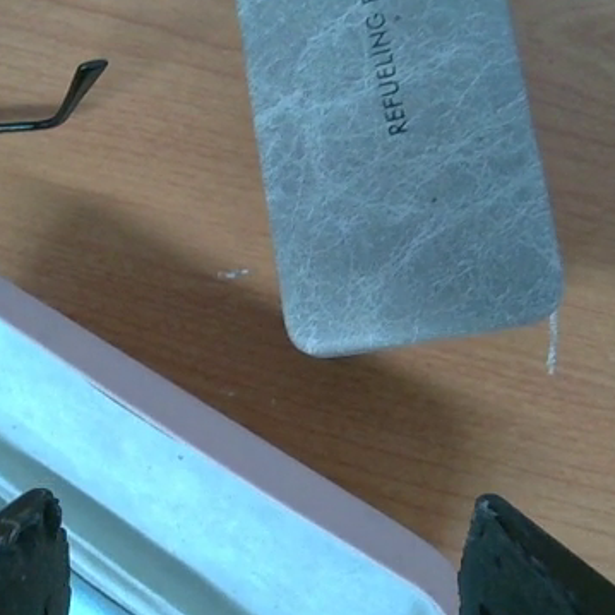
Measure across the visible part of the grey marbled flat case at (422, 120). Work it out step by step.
Real size ≈ 6.4 cm
Edge pixels: (258, 147), (527, 104)
Size in pixels = √((527 − 258)² + (147 − 104)²) = 272 px
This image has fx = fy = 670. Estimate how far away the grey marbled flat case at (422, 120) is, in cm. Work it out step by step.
Distance = focal length × real size / size in pixels = 670 × 6.4 / 272 = 15.8 cm
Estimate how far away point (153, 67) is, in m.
0.218
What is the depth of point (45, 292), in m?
0.222
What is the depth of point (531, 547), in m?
0.075
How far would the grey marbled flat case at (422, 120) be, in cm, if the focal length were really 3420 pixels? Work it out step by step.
Distance = focal length × real size / size in pixels = 3420 × 6.4 / 272 = 80.5 cm
